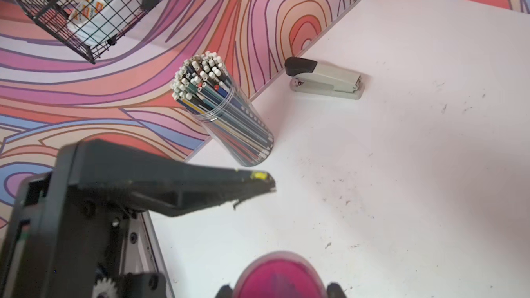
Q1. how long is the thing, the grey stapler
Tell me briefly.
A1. close to 14.4 centimeters

